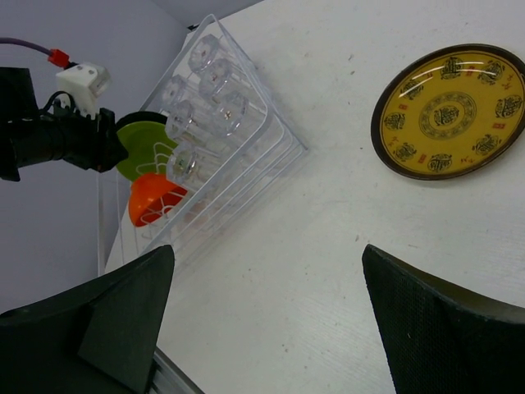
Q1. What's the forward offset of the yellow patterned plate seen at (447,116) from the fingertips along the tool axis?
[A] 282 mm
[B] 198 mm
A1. [B] 198 mm

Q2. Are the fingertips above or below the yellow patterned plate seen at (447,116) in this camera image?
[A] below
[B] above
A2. [A] below

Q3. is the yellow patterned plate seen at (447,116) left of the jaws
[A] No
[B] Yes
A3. [A] No

